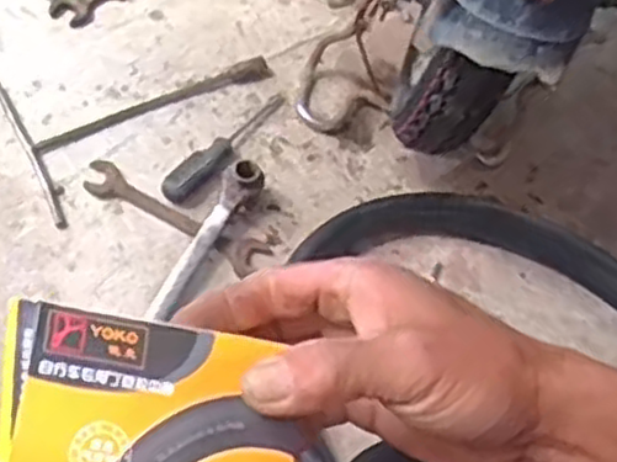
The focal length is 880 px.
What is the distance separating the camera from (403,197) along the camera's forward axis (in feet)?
3.022

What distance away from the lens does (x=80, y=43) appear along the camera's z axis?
95.2 cm

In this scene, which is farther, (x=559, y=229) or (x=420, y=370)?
(x=559, y=229)

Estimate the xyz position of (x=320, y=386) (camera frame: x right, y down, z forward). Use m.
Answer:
(0.004, 0.055, 0.320)

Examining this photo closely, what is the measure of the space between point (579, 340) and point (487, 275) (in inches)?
4.32

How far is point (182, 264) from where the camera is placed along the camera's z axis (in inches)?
32.69

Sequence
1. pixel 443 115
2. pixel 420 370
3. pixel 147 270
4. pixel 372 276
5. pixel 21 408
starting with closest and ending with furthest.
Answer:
pixel 21 408 < pixel 420 370 < pixel 372 276 < pixel 443 115 < pixel 147 270

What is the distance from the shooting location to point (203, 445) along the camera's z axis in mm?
322

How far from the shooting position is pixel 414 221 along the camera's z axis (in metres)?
0.940

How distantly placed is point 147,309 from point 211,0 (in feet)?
1.388

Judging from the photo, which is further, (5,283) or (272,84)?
(272,84)

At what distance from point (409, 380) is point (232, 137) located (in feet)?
2.095

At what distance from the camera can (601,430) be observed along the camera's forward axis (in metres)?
0.356

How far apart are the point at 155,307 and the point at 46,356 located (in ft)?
1.692

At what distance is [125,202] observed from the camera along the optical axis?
859 mm

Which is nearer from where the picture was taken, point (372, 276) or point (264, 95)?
point (372, 276)

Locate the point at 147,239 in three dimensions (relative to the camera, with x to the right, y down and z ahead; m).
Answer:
(-0.156, 0.008, 0.846)

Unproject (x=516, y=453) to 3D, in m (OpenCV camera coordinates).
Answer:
(0.079, 0.086, 0.360)

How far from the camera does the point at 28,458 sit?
299mm

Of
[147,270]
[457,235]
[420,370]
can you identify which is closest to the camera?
[420,370]

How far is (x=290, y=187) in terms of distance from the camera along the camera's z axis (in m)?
0.921

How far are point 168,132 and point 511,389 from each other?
2.095 ft

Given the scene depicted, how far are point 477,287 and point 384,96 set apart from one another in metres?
0.232
